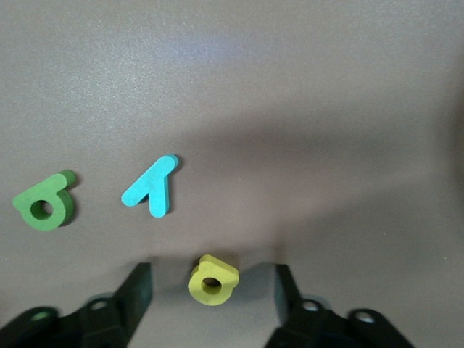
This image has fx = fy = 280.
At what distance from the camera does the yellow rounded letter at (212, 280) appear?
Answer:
161 millimeters.
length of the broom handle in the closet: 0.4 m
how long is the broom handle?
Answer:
0.4 m
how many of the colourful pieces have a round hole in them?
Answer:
two of them have a round hole.
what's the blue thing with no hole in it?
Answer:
it's a small flat piece shaped like the number 1.
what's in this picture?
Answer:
a black gripper is reaching toward a few small colourful letter or number shaped pieces on a plain greyish surface.
